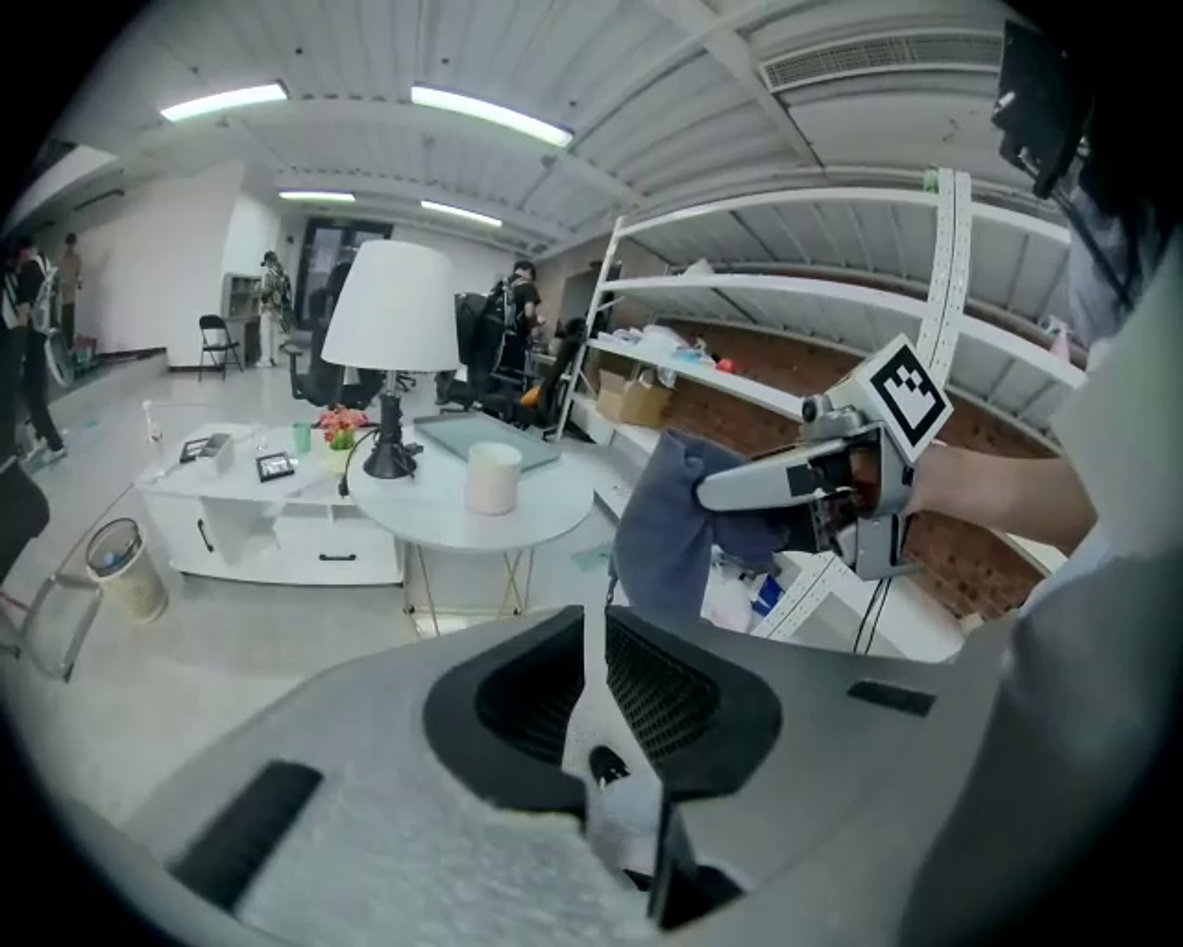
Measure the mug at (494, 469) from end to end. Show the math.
Actual span ≈ 11.4 cm
Endpoints: (489, 515), (497, 443)
Span in the image = √((497 - 489)² + (515 - 443)²) = 72 px
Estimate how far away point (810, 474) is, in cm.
14.6
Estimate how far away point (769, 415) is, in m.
1.446
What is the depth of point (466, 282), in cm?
417.0
